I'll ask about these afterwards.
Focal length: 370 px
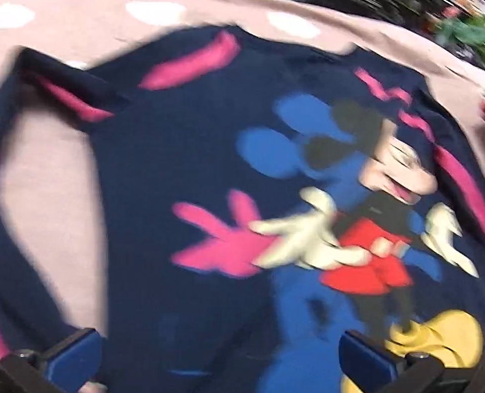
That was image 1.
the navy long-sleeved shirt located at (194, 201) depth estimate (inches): 10.5
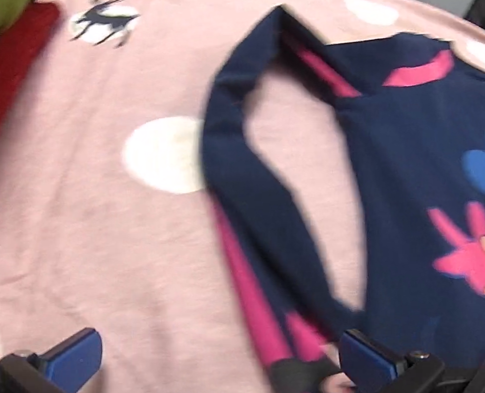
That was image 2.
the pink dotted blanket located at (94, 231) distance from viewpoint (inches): 7.5
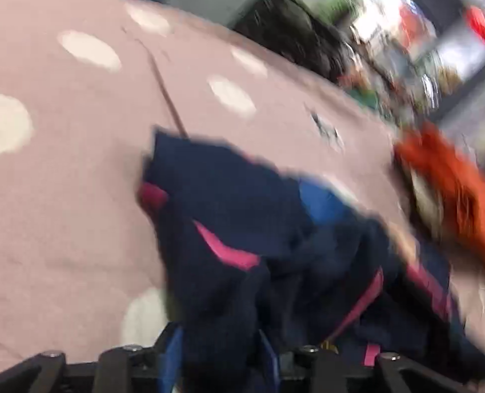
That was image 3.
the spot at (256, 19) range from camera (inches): 49.9
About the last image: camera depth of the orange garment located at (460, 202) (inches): 21.1
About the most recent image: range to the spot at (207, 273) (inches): 7.0
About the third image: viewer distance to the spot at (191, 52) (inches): 18.8
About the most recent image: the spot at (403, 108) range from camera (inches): 169.4
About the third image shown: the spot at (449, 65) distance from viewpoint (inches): 153.3
